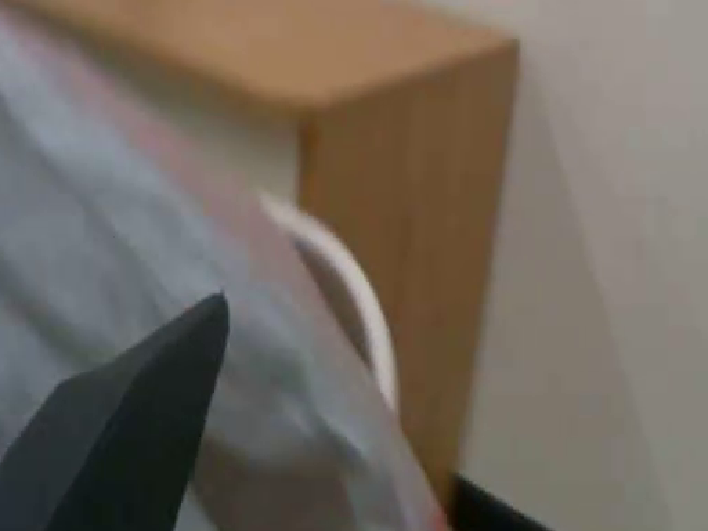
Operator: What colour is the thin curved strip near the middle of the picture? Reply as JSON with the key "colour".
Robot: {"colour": "white"}
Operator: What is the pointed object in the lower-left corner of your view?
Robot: It is a finger of your own gripper.
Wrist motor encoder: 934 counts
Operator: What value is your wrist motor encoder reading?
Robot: 934 counts
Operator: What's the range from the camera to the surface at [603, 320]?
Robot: Around 0.65 m.
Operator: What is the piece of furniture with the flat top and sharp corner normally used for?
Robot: Holding or storing things
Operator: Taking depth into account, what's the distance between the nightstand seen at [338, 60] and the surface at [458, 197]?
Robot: Around 0.17 m.
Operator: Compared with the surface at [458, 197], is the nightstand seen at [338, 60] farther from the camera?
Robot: No.
